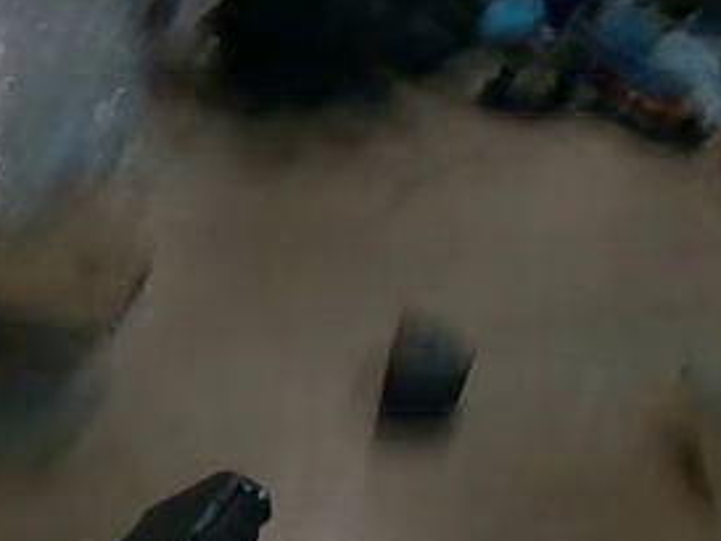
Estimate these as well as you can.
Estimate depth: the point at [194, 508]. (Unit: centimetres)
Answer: 9.8 centimetres.
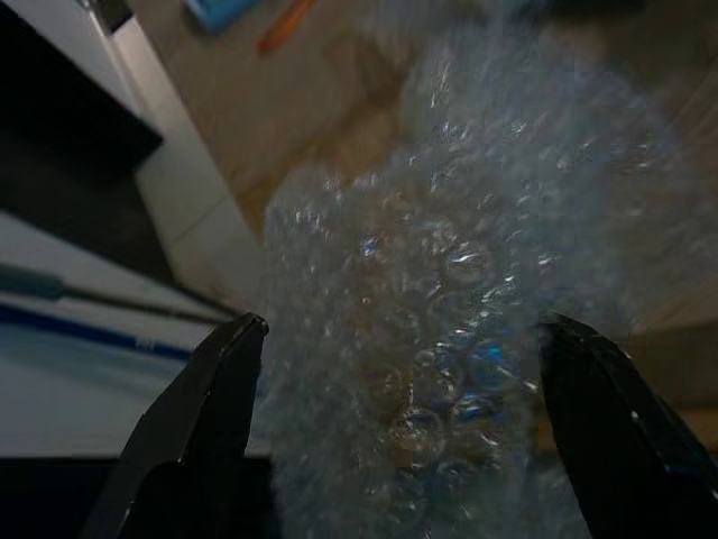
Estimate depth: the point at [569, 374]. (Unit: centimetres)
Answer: 9.3 centimetres.
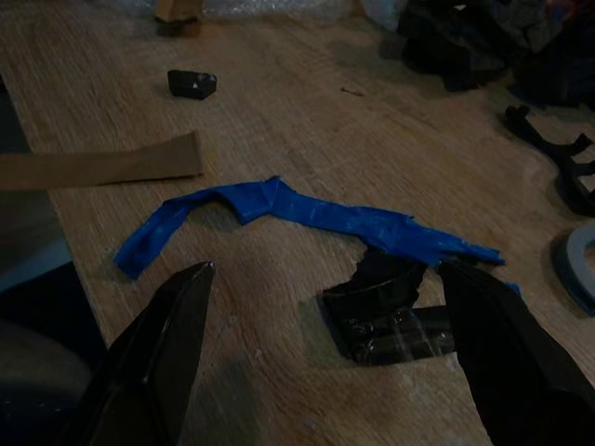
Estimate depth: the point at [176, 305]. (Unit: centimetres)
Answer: 8.0 centimetres.
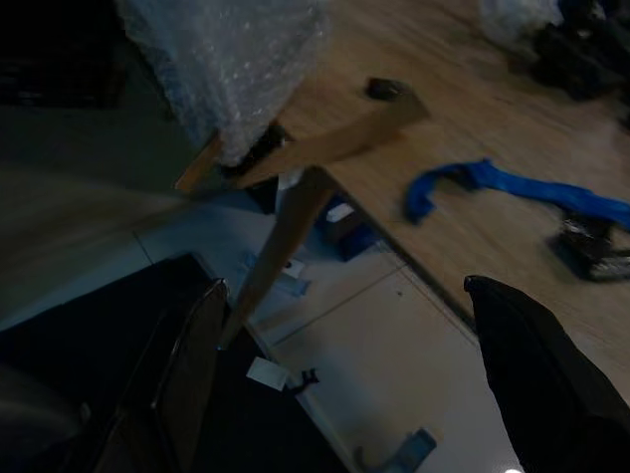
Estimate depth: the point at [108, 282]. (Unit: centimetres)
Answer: 98.0 centimetres.
